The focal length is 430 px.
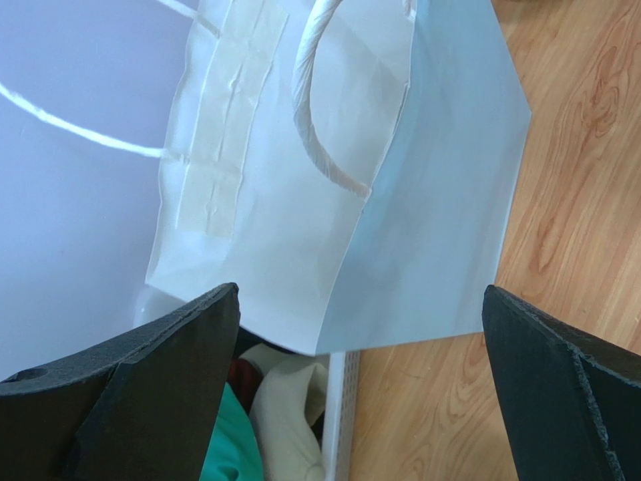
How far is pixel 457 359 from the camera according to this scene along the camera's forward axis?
394 mm

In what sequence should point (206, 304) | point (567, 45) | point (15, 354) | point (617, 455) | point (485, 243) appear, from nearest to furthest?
point (617, 455) → point (206, 304) → point (485, 243) → point (567, 45) → point (15, 354)

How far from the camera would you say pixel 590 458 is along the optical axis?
7.4cm

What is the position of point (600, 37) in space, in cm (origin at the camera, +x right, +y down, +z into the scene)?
(25.1, -18.2, 36.4)

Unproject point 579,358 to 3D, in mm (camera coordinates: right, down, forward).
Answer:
(51, 23, 80)

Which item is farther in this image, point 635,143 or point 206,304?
point 635,143

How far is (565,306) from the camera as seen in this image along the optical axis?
1.146ft

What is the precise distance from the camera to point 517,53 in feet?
1.329

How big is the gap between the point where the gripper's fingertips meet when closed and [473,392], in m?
0.290

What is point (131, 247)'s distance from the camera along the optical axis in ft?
1.524

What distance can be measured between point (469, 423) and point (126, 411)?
1.210ft

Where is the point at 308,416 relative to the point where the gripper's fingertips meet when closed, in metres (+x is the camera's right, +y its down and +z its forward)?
(-0.023, 0.119, 0.195)

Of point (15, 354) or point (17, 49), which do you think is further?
point (15, 354)

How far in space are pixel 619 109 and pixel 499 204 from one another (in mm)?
134

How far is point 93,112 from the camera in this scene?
390mm

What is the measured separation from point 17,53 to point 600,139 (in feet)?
1.526

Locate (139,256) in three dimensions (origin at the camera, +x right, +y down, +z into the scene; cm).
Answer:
(-18.8, 1.7, 47.5)

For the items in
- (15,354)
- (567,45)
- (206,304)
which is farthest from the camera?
(15,354)

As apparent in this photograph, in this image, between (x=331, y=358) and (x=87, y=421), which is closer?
(x=87, y=421)

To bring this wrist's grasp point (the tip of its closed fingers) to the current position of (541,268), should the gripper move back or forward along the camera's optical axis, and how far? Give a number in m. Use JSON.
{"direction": "forward", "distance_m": 0.216}

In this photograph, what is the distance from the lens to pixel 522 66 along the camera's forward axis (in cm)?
40.0

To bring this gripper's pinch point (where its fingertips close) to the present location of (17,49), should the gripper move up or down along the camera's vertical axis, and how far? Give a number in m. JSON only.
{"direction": "up", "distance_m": 0.159}

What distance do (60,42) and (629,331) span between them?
0.501 m

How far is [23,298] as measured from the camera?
0.406 m

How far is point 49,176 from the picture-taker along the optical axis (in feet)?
1.258

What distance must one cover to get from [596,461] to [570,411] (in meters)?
0.011

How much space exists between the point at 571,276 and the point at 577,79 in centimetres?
17.9
